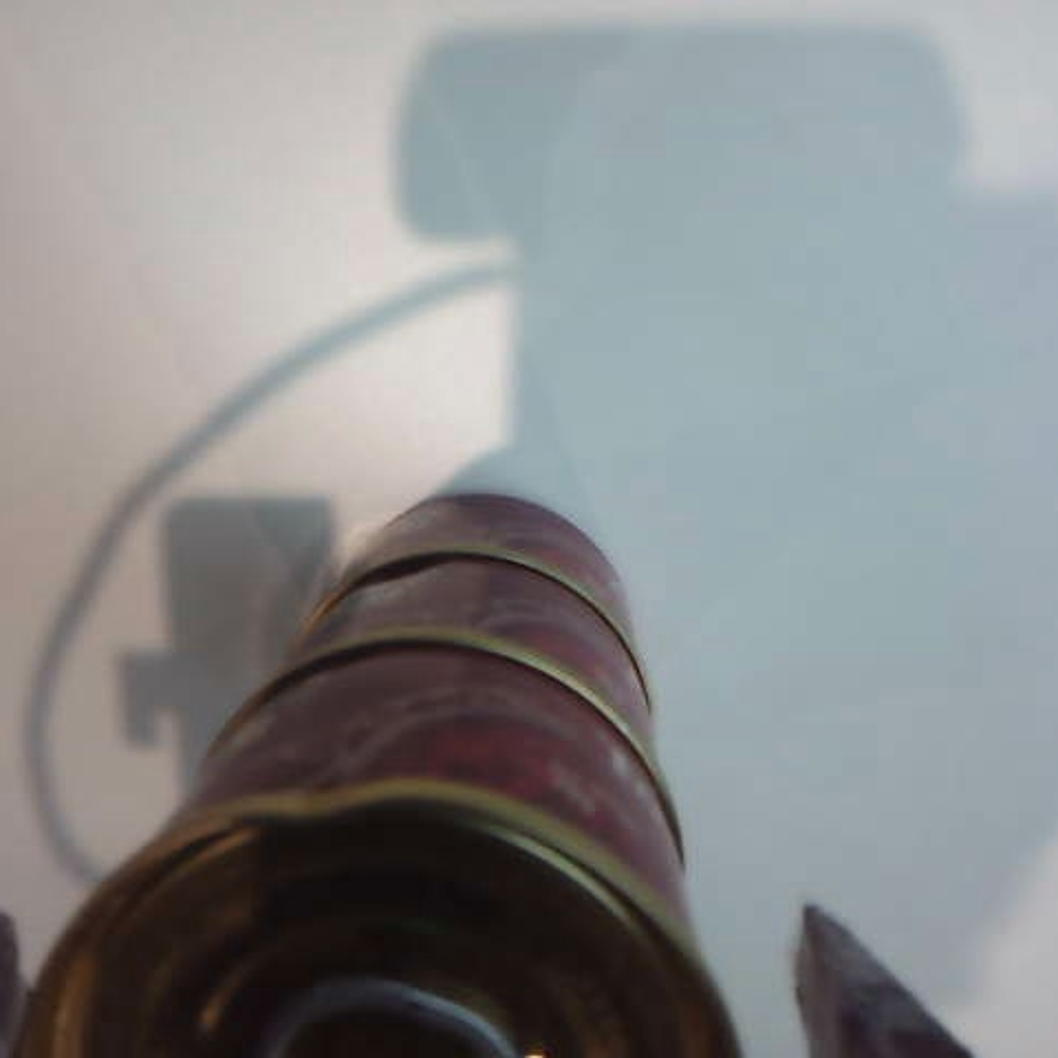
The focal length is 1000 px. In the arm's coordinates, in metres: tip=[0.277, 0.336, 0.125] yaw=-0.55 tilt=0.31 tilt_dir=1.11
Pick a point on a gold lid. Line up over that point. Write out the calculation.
Gold lid: at (378, 948)
Spot straight below the gripper: (474, 621)
Error right in the picture ≈ 0.000 m
Error up in the picture ≈ 0.011 m (measured in the arm's xy plane; from this camera angle, the point appears below the landing spot)
Picture right, in the arm's axes = (cos(yaw), sin(yaw)) = (cos(-0.55), sin(-0.55)) = (0.853, -0.523)
Picture up, in the arm's axes = (-sin(yaw), cos(yaw)) = (0.523, 0.853)
Move = error right × picture right + error up × picture up = 0.000 × (0.853, -0.523) + 0.011 × (0.523, 0.853) = (0.006, 0.009) m
Goal = tip + move = (0.277, 0.336) + (0.006, 0.009) = (0.283, 0.345) m
Distance to move = √(0.006² + 0.009²) = 0.011 m
Lined up before moving (within 0.02 m)? 0.011 < 0.02, so yes
